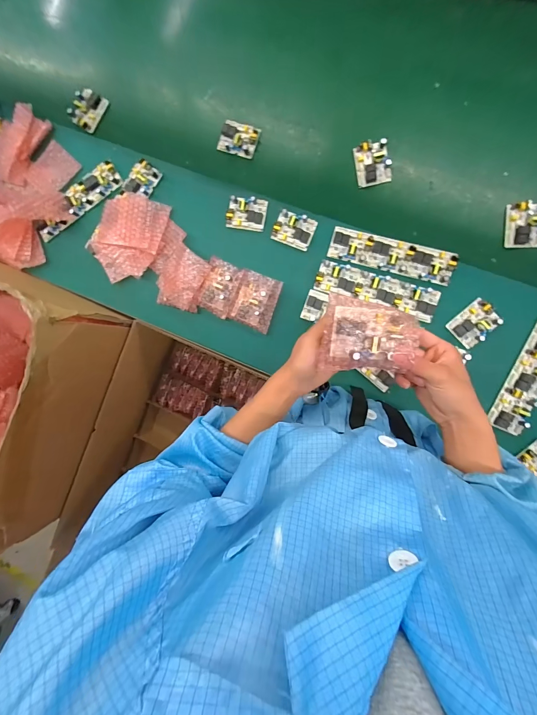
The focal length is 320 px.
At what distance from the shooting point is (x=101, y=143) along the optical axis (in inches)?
29.15

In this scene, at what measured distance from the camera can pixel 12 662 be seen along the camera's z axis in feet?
0.57

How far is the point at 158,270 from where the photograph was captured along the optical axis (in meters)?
0.70

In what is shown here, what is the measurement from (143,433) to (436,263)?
93.2cm

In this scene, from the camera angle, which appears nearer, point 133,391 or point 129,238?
point 129,238

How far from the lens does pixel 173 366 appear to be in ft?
3.15

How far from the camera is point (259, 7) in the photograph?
706 mm

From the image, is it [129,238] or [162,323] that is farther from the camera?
[162,323]

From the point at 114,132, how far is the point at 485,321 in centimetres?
91.0

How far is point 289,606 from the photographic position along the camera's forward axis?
19.1 cm

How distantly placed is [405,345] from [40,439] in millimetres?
698

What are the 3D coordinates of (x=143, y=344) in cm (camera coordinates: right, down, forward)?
(-32.0, -3.3, 80.5)

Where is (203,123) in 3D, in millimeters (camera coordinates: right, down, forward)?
(-146, -527, 709)

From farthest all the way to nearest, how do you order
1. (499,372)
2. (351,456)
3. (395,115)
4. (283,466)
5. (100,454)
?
(100,454), (395,115), (499,372), (283,466), (351,456)

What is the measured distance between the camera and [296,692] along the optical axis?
5.76 inches

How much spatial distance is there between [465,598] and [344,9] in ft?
3.33

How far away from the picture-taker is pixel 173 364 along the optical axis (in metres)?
0.96

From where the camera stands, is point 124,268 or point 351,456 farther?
point 124,268

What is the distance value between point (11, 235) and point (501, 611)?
1027 millimetres

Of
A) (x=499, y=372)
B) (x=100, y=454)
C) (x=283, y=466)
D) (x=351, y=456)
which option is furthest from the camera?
(x=100, y=454)

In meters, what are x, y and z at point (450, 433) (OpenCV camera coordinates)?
(0.225, 0.094, 0.390)

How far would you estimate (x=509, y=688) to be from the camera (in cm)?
17.4

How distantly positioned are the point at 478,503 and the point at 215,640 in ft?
0.77
